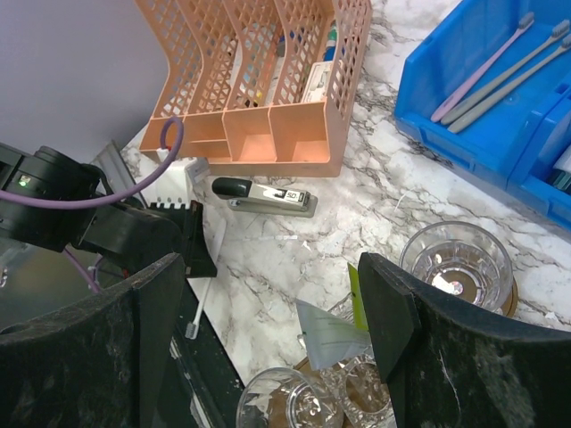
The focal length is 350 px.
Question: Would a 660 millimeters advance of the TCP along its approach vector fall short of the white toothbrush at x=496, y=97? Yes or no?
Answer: No

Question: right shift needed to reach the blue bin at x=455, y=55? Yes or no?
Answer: Yes

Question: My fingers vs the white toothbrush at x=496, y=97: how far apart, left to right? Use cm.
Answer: Right by 27 centimeters

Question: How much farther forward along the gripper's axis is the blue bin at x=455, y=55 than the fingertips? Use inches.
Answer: Approx. 13 inches

